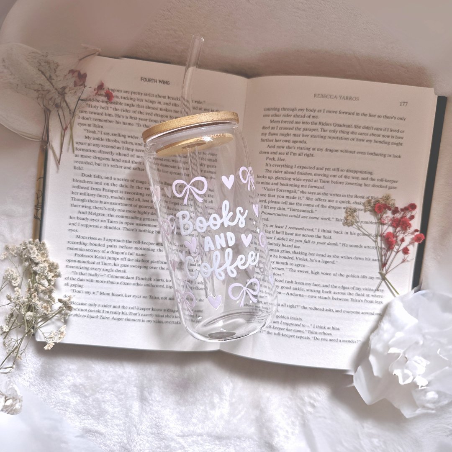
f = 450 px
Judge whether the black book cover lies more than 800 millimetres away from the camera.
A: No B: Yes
A
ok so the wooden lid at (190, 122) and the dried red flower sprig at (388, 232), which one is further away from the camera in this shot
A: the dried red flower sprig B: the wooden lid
A
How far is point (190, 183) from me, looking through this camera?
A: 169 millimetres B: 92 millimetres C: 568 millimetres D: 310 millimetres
D
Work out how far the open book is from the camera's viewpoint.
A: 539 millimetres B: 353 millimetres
B
